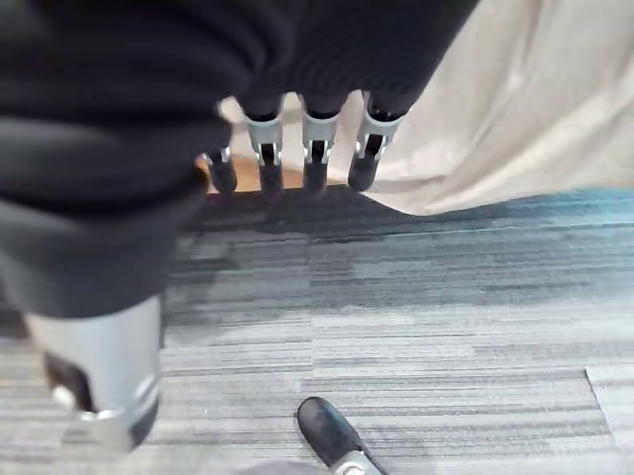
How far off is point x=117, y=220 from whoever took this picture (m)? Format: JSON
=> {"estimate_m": 0.064}
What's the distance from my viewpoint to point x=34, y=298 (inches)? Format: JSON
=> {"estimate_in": 2.8}
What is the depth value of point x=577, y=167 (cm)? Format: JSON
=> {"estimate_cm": 35.2}
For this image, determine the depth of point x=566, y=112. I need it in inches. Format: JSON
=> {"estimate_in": 11.8}
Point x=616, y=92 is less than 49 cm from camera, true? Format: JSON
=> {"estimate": true}
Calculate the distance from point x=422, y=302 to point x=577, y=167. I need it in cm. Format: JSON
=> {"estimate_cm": 34.1}
